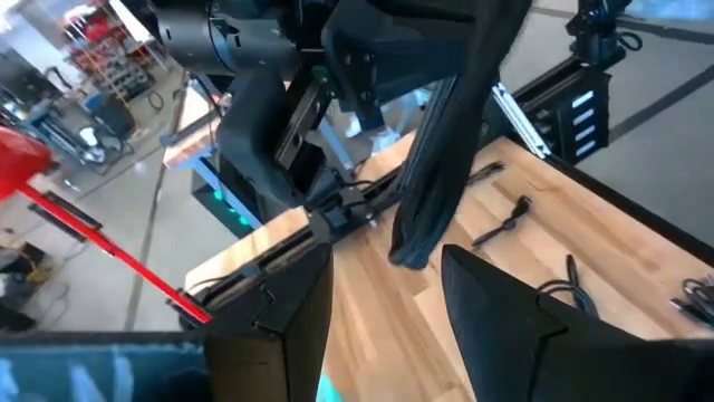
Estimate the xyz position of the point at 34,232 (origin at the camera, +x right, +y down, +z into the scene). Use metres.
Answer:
(-4.303, 0.374, 4.726)

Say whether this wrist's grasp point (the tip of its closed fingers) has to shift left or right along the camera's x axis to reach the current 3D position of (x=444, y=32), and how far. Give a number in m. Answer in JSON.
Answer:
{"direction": "right", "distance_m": 0.028}

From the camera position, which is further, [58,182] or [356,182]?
[58,182]

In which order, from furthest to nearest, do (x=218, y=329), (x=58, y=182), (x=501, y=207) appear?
(x=58, y=182) > (x=501, y=207) > (x=218, y=329)

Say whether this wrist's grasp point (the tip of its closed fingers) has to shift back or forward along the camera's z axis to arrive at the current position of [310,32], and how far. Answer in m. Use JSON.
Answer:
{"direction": "forward", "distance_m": 0.069}

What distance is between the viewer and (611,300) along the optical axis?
0.439m

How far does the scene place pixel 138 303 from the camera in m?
2.664

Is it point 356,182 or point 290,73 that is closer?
point 290,73

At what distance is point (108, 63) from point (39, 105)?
1048 mm

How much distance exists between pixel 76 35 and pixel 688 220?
6488 millimetres

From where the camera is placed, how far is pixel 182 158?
164.7cm

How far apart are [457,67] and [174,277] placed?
288.2cm

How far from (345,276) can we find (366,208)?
144mm

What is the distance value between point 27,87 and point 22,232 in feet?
6.276

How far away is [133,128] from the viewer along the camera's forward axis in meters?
5.448

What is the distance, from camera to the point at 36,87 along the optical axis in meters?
4.773

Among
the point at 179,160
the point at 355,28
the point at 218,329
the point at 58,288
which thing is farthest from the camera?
the point at 58,288

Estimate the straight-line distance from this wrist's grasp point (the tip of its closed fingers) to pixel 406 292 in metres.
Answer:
0.491

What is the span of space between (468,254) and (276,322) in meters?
0.055

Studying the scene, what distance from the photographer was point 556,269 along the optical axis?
1.628 ft

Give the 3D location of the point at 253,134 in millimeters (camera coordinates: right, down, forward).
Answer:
(-44, -29, 149)

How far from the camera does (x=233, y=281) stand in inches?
30.14

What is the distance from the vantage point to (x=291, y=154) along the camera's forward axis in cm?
16.9

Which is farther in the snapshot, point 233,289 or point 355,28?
point 233,289

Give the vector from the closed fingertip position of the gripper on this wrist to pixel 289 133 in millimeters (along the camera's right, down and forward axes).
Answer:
(-43, -52, 58)

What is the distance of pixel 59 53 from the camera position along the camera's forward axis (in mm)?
4760

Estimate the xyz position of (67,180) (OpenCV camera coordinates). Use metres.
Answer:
(-4.222, -0.349, 5.167)
